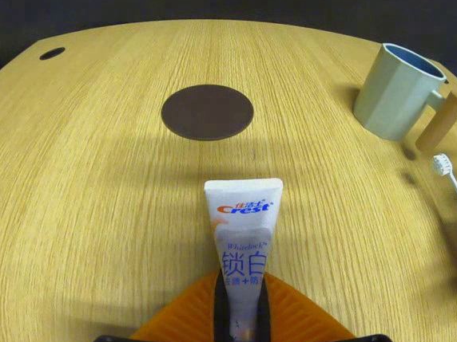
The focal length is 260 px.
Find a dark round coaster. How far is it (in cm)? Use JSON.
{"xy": [208, 111], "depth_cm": 25.3}
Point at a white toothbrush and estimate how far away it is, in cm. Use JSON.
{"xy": [443, 165], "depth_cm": 18.2}
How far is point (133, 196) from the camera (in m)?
0.187
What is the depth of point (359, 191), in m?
0.210
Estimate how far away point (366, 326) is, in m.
0.137
